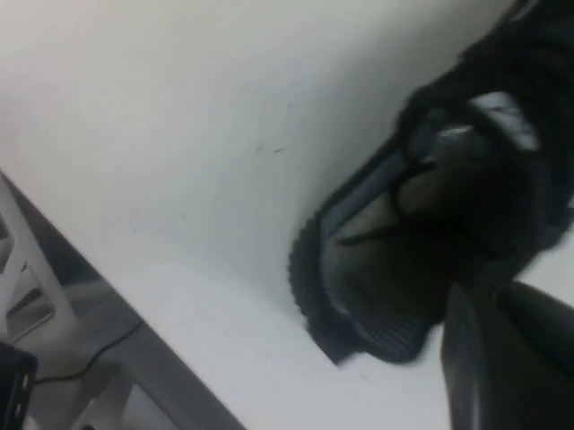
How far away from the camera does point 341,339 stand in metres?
0.29

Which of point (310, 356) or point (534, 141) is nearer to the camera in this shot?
point (534, 141)

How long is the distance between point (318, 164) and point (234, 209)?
0.06 m

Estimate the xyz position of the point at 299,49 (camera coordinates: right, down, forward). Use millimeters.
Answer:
(11, -99, 311)

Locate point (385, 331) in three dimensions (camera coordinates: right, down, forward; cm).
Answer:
(5.6, 5.8, 28.5)

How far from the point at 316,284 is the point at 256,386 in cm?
7.1

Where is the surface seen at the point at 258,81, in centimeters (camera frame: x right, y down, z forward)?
(-1.2, -8.2, 31.5)

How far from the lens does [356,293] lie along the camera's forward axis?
289mm

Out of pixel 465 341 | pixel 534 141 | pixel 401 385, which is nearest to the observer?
pixel 465 341

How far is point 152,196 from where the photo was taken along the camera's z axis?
32.6cm

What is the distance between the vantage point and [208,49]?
32.1 centimetres

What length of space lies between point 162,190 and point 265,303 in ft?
0.30

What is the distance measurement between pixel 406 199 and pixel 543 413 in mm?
219

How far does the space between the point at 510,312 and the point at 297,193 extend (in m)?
0.21

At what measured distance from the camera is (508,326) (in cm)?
9.5

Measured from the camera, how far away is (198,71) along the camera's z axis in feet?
1.06

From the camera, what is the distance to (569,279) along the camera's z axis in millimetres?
283

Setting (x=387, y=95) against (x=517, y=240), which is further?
(x=387, y=95)

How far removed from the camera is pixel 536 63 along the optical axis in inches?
9.86

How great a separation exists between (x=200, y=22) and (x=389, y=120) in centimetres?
12.6

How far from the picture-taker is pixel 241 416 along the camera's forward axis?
0.32 meters

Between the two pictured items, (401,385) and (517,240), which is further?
(401,385)

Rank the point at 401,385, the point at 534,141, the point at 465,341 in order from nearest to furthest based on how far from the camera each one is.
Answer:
1. the point at 465,341
2. the point at 534,141
3. the point at 401,385
